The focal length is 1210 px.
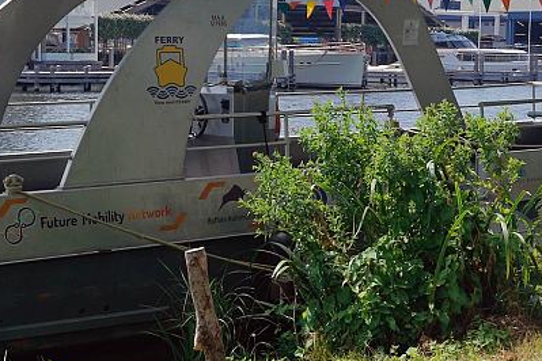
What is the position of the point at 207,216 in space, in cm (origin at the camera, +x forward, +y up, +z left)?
(1038, -31, 55)

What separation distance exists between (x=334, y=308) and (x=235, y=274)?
7.83 ft

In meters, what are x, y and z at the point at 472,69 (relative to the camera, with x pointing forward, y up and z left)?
(60.74, 5.60, -10.17)

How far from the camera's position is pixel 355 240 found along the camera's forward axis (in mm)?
8401

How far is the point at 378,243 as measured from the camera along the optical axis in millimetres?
8118

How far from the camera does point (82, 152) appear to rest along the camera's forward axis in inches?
380

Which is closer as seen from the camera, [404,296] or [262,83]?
[404,296]

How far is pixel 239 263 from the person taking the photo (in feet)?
31.8

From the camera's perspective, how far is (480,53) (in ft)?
193

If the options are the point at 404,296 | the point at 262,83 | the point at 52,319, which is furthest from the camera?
the point at 262,83

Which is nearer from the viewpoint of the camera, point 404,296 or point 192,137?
point 404,296

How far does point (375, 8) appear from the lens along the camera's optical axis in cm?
1308

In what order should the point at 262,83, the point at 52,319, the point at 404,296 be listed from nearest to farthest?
the point at 404,296 → the point at 52,319 → the point at 262,83

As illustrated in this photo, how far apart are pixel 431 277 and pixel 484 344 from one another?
0.61 meters

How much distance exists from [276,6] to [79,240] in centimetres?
418

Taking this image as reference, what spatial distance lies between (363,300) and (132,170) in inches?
109

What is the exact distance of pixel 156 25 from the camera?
32.3 feet

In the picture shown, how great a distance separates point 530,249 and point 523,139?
337 inches

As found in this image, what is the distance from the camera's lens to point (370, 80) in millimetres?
58140

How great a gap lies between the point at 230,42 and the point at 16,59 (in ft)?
8.06

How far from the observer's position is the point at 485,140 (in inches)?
335

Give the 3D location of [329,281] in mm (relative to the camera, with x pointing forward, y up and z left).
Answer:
(8323, -698, -403)

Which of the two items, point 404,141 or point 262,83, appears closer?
point 404,141
